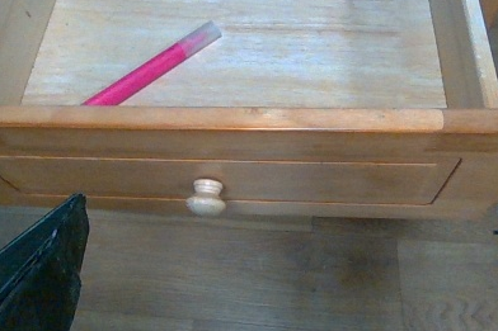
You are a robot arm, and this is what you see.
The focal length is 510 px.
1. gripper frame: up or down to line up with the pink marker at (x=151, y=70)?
Down.
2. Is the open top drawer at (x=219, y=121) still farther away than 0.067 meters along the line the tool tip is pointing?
Yes.
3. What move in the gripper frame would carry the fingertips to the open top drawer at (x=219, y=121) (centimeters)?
Left by 2.1 centimeters; down by 7.4 centimeters; forward by 14.5 centimeters.
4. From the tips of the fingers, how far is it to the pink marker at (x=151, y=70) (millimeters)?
314 millimeters.
